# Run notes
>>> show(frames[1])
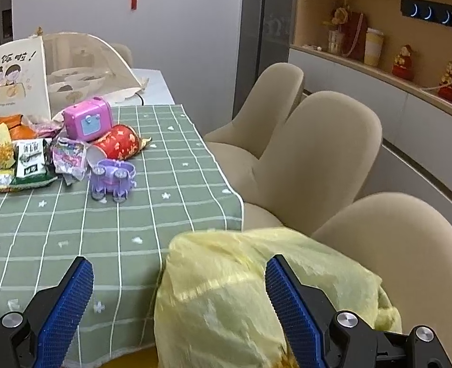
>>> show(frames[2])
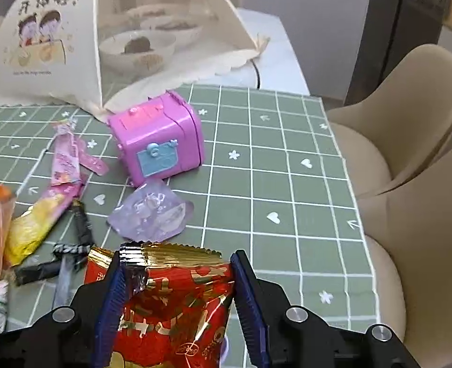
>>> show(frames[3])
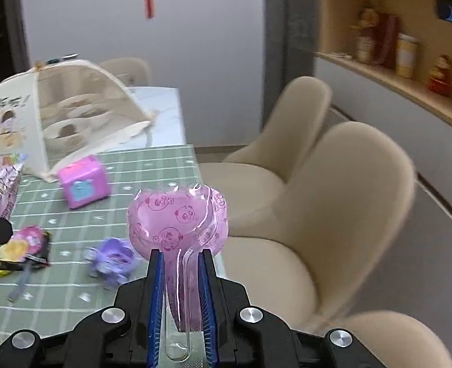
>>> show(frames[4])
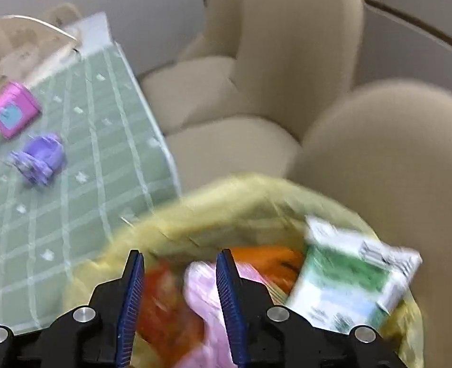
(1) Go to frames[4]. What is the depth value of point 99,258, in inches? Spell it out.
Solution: Seven inches
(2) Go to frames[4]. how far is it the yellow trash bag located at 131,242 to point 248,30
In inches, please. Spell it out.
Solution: Twenty-seven inches
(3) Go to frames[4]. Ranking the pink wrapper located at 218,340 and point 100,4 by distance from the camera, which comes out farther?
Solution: Point 100,4
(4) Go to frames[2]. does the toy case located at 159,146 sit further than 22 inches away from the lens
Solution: No
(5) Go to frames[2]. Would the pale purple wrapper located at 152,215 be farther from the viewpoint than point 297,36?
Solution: No
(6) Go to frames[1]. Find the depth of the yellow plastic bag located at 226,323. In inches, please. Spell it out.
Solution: Eight inches
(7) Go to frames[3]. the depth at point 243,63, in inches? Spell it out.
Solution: Eighty-one inches
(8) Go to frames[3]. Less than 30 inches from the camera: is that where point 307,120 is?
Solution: No
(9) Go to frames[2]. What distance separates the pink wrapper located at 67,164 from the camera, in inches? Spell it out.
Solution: Twelve inches
